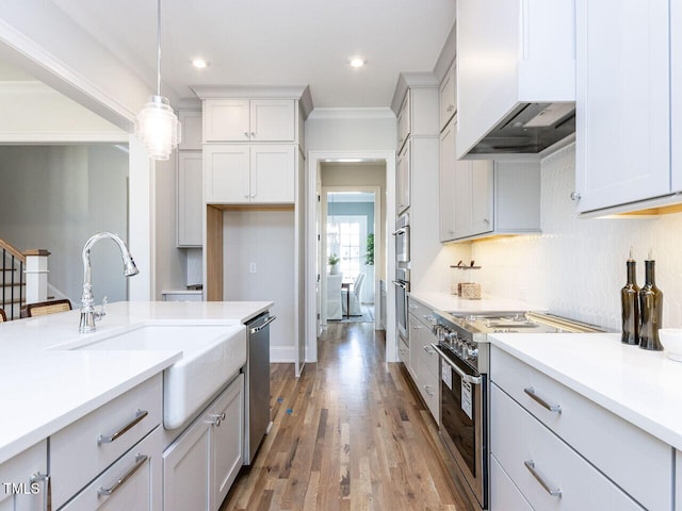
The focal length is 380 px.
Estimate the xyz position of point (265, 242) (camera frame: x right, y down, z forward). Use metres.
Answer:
(-0.85, -0.15, 4.35)

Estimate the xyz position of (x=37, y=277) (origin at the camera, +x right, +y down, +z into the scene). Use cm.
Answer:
(-301, 22, 381)

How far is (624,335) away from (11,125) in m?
4.89

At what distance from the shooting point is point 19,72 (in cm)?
334

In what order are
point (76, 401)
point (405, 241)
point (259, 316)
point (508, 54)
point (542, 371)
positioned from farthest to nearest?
1. point (405, 241)
2. point (259, 316)
3. point (508, 54)
4. point (542, 371)
5. point (76, 401)

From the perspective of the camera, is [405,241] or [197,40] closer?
[197,40]

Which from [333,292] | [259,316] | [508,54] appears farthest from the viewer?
[333,292]

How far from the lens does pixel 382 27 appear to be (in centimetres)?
278

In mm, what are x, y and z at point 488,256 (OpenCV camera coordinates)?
(1183, 4, 3080)

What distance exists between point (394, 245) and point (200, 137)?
2.41 metres

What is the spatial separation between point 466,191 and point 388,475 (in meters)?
1.90

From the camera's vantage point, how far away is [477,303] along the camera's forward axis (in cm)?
257

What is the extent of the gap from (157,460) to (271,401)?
2143mm

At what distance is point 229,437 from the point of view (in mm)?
1762

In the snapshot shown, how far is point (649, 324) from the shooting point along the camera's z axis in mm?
1245

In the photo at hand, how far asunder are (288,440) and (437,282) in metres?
1.87

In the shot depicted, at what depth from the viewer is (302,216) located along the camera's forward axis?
407 cm

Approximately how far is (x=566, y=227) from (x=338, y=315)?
539 cm

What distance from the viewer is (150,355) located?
1.14 m

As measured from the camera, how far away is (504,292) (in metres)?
2.79

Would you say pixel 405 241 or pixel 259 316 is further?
pixel 405 241

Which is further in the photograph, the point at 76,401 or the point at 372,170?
the point at 372,170

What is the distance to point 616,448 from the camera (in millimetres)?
845
